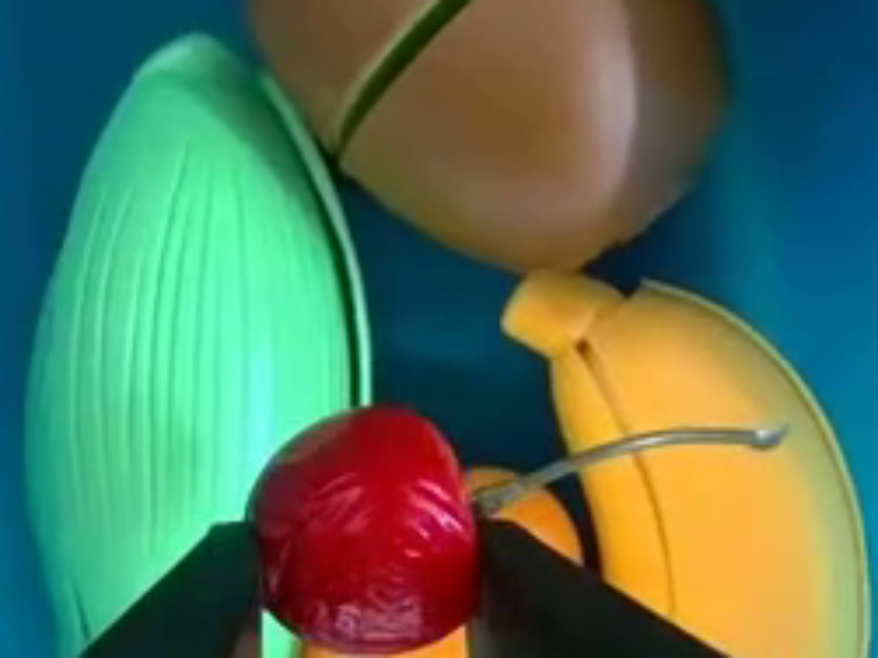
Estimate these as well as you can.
* **grip width for the red cherry:** 0.8 inches.
* **depth of the thin stem:** 5.8 inches.
* **the red cherry camera range:** 3.8 inches.
